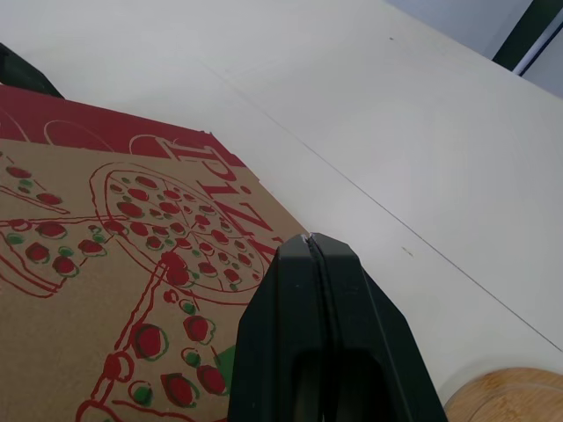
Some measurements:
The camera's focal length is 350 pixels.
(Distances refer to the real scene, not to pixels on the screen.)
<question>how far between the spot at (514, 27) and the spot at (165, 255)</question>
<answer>About 77.3 centimetres.</answer>
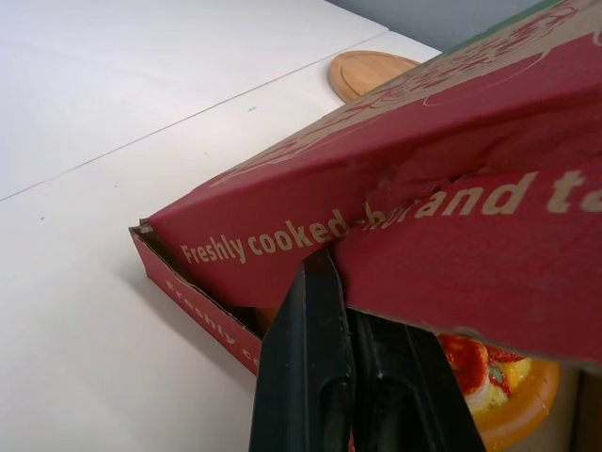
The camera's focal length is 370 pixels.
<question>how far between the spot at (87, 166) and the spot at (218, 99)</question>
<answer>About 13.4 centimetres.</answer>
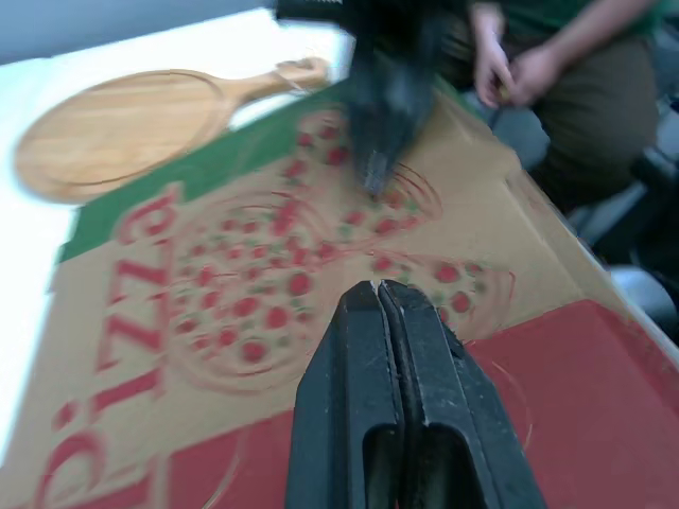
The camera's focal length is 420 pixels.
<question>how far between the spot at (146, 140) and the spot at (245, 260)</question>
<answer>About 25.4 centimetres.</answer>
